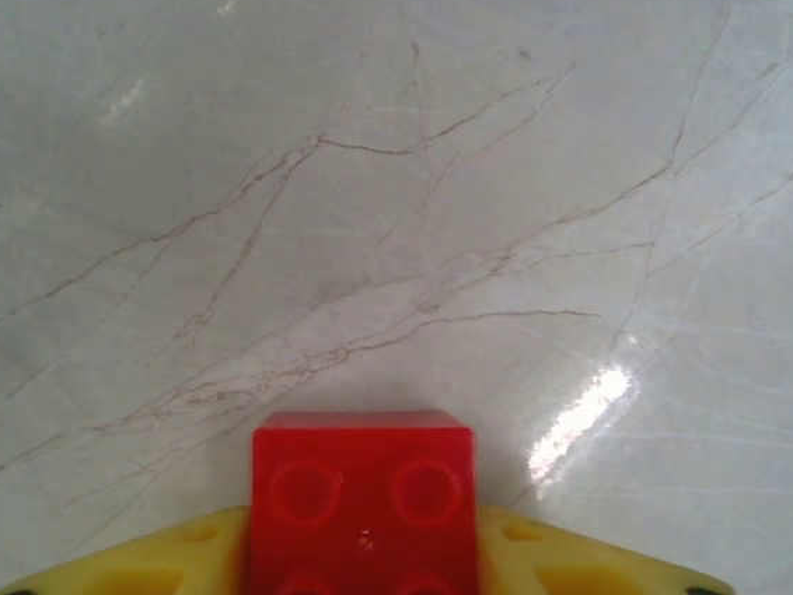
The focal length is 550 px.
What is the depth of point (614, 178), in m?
0.097
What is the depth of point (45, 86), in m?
0.095
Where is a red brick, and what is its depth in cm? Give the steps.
Location: (363, 529)
Opposite edges: (250, 541), (475, 541)
Span in the image = 475 - 250 = 225 px
Actual span ≈ 3.1 cm
Depth = focal length × actual span / span in the image = 550 × 3.1 / 225 = 7.6 cm
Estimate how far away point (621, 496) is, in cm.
9.6
